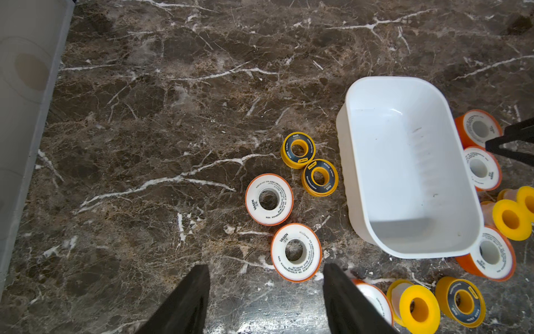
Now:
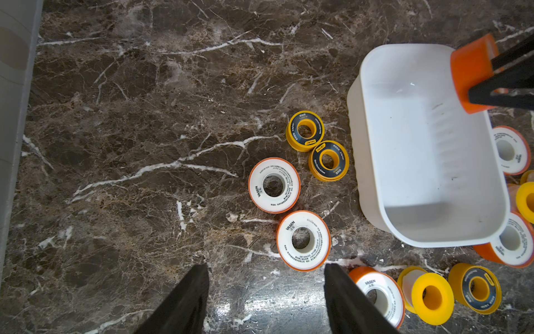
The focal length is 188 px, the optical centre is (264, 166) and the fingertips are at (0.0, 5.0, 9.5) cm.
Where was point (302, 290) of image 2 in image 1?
[295, 301]
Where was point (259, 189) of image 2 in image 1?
[255, 202]
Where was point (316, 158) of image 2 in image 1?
[308, 174]
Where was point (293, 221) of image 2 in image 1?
[286, 233]
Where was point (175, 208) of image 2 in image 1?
[176, 219]
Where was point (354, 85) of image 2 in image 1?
[341, 110]
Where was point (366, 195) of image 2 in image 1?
[353, 209]
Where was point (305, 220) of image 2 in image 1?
[298, 232]
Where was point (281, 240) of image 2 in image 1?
[275, 251]
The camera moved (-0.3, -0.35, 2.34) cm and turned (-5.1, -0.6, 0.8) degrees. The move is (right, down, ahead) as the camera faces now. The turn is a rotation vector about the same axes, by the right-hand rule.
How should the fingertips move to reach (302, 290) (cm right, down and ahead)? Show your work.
Match in image 1: (295, 301)
Lens distortion: small
Without the rotation = (295, 301) rotated by (5.1, 0.6, -0.8) degrees = (297, 277)
Parallax in y = 277 − 290 = -13 px
Pixels from centre = 277 − 166 = 111 px
Depth = (focal length × move down − pixels from centre × move ahead) / parallax = (188 × (-0.35) − 111 × 2.34) / (-13) = (-65.8 − 259.74) / (-13) = -325.54 / (-13) = 25.0 cm
Right of the camera ≈ 5.1 cm
Down from the camera ≈ 15.4 cm
From the fingertips = (right, down, depth) − fingertips = (5.1, 15.4, 25.0) − (0.0, 5.0, 9.5) = (5.1, 10.4, 15.5) cm
Would closing now pinch that exact spot? no
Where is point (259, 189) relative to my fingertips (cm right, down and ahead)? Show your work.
Match in image 1: (255, 202)
Lens distortion: small
Without the rotation = (255, 202) rotated by (5.1, 0.6, -0.8) degrees = (257, 185)
Parallax in y = 185 − 189 = -4 px, too small to triangulate
Estimated depth ≈ 25.4 cm
Right of the camera ≈ -0.8 cm
Down from the camera ≈ 2.9 cm
From the fingertips = (right, down, depth) − fingertips = (-0.8, 2.9, 25.4) − (0.0, 5.0, 9.5) = (-0.8, -2.1, 15.9) cm
Would closing now pinch that exact spot? no
